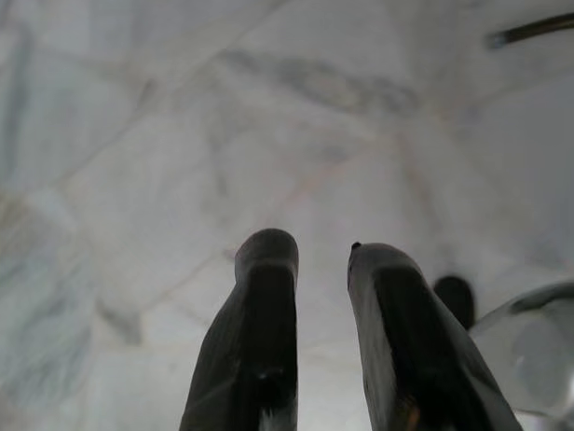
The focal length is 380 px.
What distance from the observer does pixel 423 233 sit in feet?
2.060

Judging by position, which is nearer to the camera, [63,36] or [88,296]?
[88,296]

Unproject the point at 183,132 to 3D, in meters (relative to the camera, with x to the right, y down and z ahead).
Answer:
(-0.206, -0.163, 0.752)

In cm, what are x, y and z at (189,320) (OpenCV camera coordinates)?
(-17.0, 18.3, 66.6)

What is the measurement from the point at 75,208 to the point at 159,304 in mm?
279

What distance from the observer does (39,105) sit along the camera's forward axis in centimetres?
81.1

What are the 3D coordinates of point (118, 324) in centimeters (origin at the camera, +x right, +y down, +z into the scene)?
(-30.4, 19.7, 68.9)

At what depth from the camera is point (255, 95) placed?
73.9cm

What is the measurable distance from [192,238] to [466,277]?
471 millimetres

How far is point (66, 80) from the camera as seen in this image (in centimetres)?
80.9

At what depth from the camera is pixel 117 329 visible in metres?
0.687

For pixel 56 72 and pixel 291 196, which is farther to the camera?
pixel 56 72

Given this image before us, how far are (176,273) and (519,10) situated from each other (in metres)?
0.839

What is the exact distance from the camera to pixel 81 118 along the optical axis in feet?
2.606

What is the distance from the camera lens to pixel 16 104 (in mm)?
820

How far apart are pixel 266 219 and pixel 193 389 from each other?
1.975ft

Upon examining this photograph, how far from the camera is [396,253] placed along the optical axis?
0.084 m

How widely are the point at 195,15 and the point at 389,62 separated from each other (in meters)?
0.417

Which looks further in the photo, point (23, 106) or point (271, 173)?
point (23, 106)

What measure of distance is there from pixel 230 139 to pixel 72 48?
42.9 centimetres

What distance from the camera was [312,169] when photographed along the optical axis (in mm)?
667
